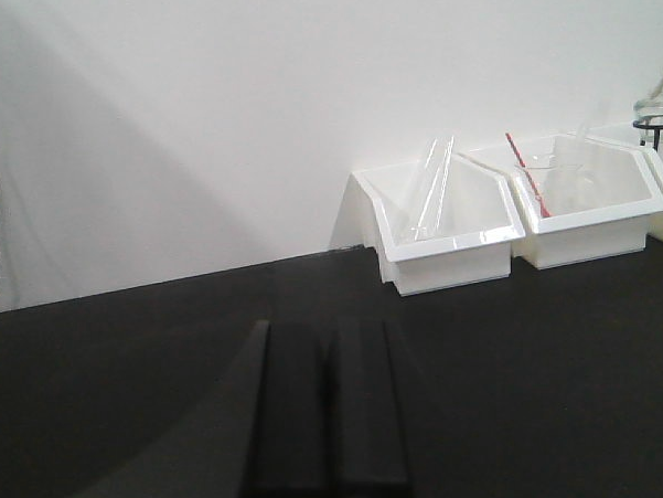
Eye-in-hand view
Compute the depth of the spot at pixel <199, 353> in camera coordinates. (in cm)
57.6 cm
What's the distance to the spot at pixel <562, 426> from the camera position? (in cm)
39.2 cm
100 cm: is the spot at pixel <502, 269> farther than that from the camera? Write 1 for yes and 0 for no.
0
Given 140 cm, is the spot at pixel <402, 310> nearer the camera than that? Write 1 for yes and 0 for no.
1
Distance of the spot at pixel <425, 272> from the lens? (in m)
0.606 m
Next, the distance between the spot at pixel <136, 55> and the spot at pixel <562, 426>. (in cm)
63.9 cm
